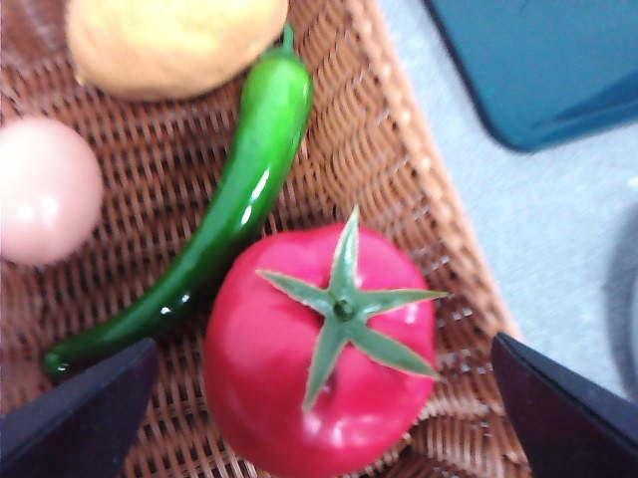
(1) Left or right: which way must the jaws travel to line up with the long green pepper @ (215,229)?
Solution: Left, that's it.
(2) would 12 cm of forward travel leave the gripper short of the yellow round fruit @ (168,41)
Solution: no
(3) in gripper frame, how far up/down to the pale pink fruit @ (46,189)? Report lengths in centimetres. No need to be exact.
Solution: The up/down move of the end effector in its own frame that lines it up with the pale pink fruit @ (46,189) is 3 cm up.
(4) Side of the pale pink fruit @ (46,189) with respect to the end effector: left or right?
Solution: Left, no doubt.
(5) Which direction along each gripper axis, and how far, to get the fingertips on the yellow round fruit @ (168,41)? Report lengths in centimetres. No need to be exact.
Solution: It's 6 cm left, 8 cm up and 8 cm forward in the gripper's frame.
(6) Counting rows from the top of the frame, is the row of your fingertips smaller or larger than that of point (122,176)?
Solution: The row number is larger for the fingertips.
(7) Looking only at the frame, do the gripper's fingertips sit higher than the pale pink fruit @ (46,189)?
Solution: No.
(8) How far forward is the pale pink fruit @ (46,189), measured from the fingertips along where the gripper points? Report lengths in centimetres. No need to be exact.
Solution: 6 cm forward.
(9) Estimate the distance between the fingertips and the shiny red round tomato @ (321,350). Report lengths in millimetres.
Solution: About 4 mm.
